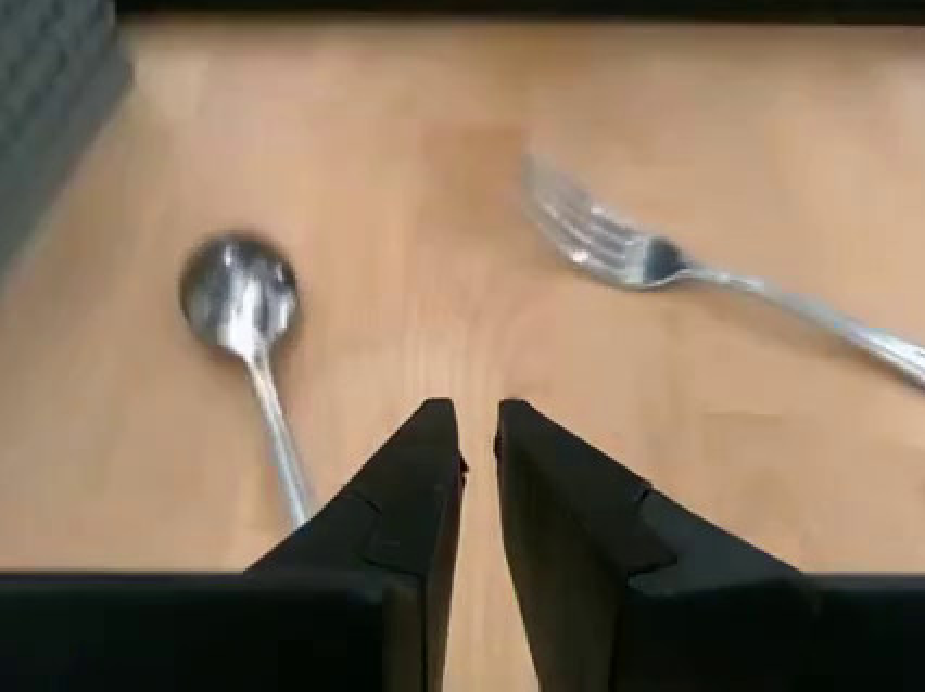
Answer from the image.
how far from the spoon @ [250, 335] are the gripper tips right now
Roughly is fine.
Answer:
14 cm
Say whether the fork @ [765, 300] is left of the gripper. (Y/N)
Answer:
N
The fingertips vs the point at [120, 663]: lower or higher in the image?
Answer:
higher
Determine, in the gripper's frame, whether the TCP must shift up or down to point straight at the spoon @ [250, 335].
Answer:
down
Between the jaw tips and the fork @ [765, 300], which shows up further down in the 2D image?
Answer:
the jaw tips
